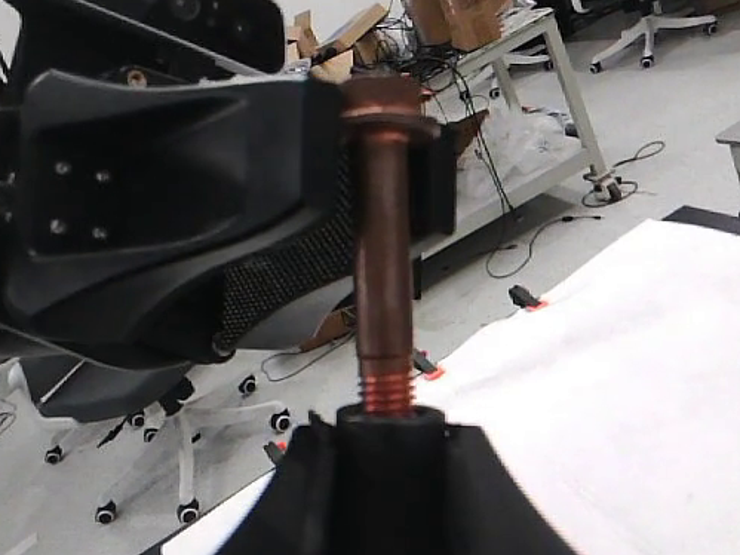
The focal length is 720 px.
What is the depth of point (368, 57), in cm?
246.4
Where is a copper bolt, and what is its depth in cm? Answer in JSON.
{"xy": [383, 104], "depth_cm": 11.3}
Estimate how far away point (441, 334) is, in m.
2.30
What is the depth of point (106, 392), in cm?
195.6
